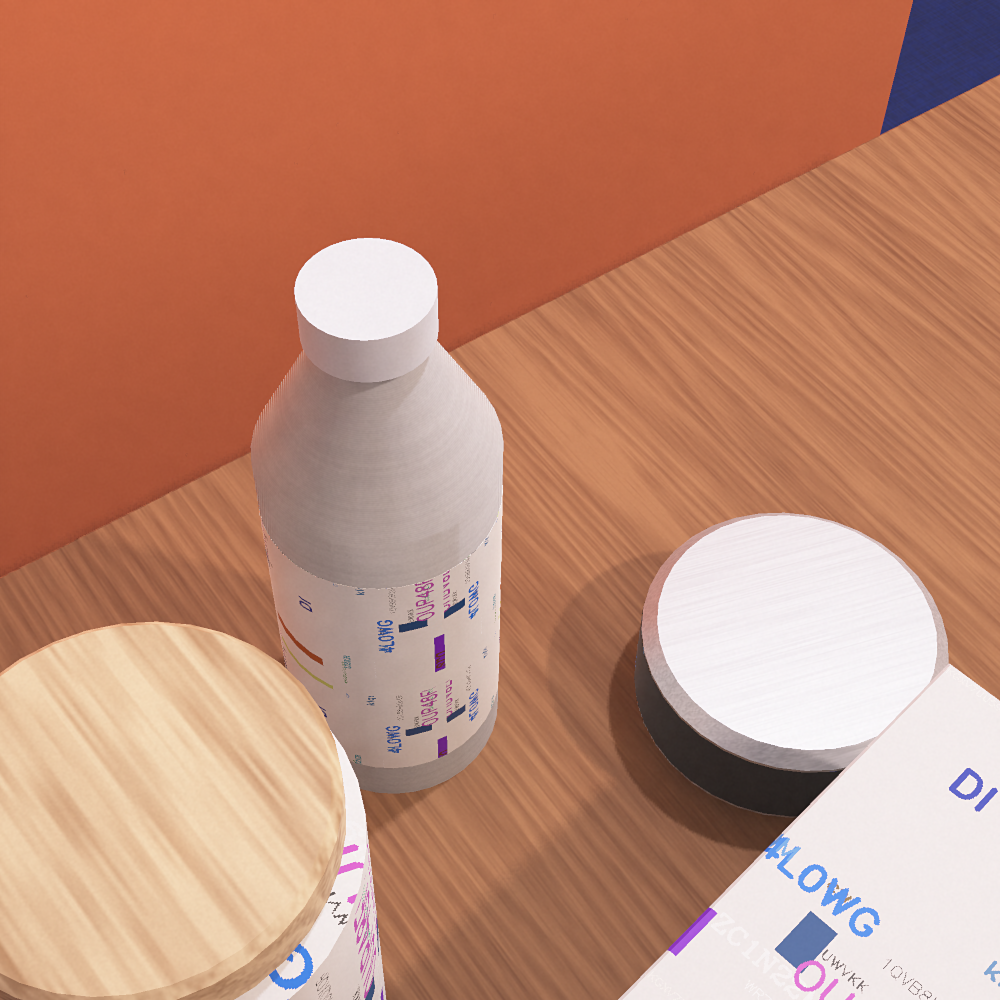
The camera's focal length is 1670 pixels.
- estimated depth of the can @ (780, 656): 18 in
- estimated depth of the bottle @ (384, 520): 15 in
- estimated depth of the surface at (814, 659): 18 in
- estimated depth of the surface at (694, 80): 33 in
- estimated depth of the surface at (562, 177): 32 in
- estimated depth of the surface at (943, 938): 14 in
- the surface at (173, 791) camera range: 12 in
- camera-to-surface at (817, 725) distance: 17 in
